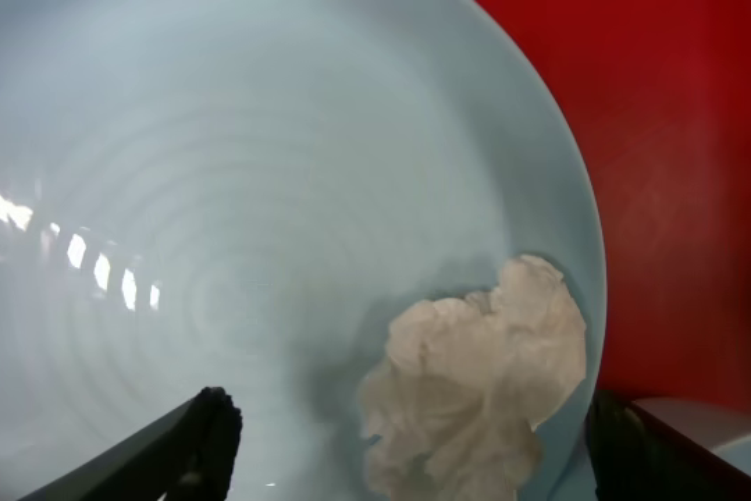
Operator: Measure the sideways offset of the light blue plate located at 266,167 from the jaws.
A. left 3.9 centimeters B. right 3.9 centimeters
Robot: A.
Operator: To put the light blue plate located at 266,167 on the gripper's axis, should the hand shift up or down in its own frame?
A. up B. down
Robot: A.
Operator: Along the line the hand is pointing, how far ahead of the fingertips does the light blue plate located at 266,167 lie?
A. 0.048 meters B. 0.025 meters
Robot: A.
